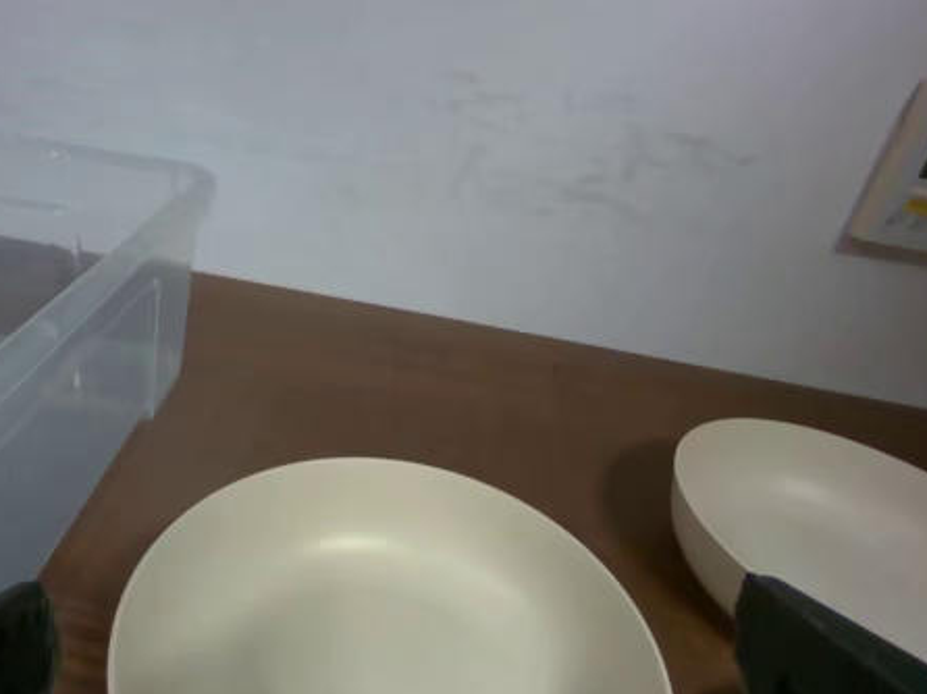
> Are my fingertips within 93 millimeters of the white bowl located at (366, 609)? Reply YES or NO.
NO
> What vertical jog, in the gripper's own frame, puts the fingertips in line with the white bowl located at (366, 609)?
155 millimeters down
